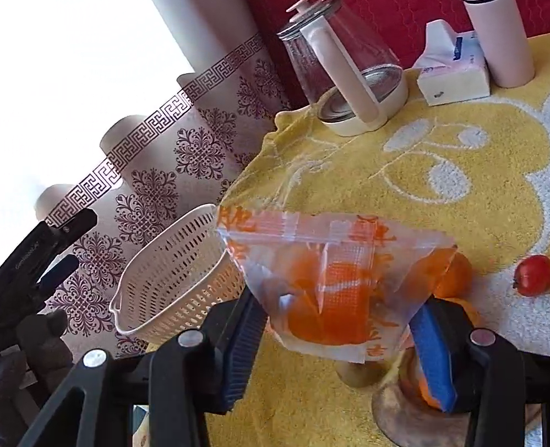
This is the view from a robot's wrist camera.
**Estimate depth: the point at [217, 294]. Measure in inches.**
12 inches

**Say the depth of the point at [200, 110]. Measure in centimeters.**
84 centimeters

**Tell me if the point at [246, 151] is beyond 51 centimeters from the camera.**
yes

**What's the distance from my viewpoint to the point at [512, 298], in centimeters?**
19 centimeters

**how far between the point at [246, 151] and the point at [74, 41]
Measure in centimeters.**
55 centimeters

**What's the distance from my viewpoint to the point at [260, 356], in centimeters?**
29 centimeters

